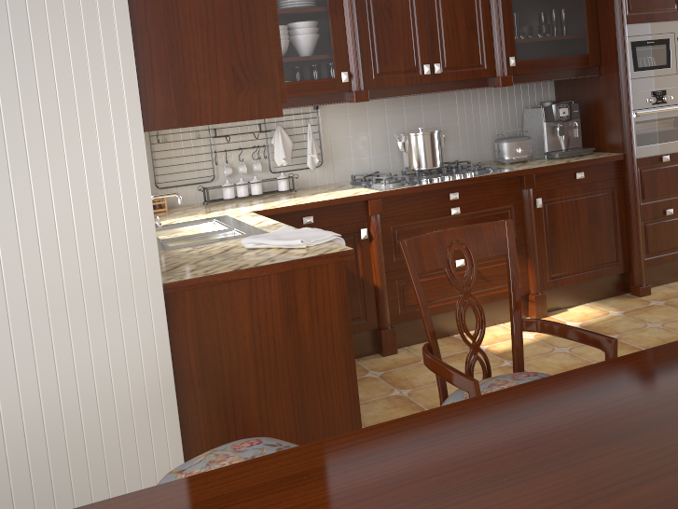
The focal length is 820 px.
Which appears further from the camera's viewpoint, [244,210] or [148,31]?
[244,210]

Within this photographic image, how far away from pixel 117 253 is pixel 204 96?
0.53 meters

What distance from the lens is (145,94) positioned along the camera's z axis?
7.77ft

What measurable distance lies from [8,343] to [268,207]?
1932 mm

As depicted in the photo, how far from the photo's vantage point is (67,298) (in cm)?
214

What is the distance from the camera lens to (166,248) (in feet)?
9.85

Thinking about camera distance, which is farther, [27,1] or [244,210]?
[244,210]

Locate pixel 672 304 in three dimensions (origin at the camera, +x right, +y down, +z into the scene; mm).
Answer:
(1797, 268, 4431)

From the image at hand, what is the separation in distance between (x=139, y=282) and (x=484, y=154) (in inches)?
119

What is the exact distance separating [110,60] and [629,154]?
10.5ft

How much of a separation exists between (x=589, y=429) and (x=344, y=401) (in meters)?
1.47

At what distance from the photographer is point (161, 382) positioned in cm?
241

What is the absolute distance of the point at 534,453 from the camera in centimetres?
126

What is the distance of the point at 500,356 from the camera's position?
3942 mm

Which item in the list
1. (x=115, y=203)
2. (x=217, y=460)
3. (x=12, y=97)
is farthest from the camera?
(x=115, y=203)

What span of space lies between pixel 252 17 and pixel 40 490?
1404mm

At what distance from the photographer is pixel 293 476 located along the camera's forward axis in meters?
1.28

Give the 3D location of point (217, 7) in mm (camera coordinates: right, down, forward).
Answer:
(-362, -732, 2402)

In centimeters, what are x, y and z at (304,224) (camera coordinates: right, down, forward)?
(-16, -14, 390)

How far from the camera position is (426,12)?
13.5ft

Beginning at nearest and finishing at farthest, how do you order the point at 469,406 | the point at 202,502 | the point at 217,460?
1. the point at 202,502
2. the point at 469,406
3. the point at 217,460

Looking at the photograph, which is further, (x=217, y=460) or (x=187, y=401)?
(x=187, y=401)

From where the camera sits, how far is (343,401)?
2720 mm
